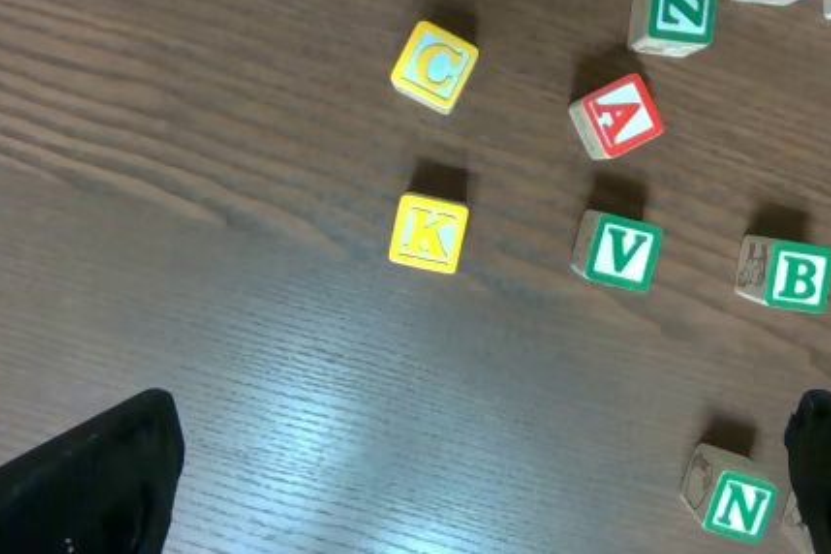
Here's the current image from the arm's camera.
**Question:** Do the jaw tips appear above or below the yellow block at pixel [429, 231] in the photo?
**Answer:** below

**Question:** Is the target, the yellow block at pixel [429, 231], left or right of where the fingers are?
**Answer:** left

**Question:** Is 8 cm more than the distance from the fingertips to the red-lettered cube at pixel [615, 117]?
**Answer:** no

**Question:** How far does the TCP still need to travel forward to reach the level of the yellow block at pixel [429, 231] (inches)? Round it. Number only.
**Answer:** 7

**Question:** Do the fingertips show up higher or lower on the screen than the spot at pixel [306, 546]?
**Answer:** higher

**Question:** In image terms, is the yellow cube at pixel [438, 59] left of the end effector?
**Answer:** yes

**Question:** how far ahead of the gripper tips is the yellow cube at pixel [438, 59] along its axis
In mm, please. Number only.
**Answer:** 200

